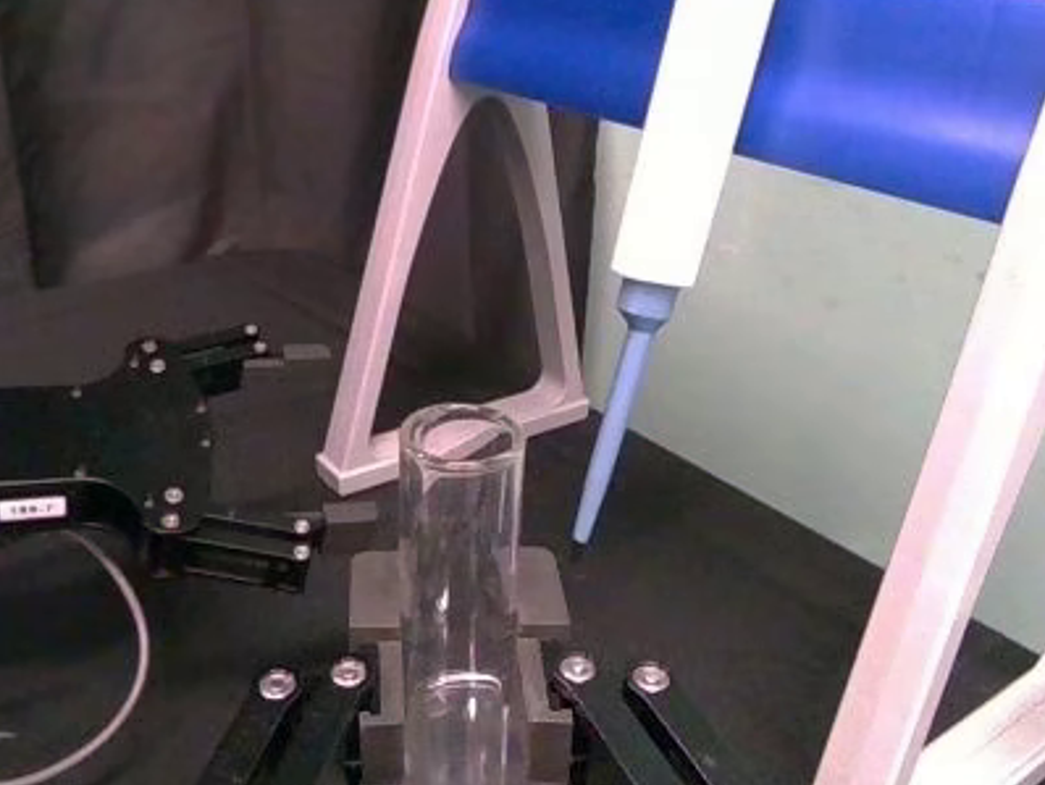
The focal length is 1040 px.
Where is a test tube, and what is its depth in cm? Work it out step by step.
Pixel: (463, 494)
Opposite edges: (403, 600), (516, 598)
Span in pixels = sqrt((516 - 403)^2 + (600 - 598)^2) = 113 px
Actual span ≈ 1.5 cm
Distance from the camera = focal length * actual span / span in pixels = 1040 * 1.5 / 113 = 13.8 cm
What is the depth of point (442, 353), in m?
0.678
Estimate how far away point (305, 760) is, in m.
0.122
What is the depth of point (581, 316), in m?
1.010
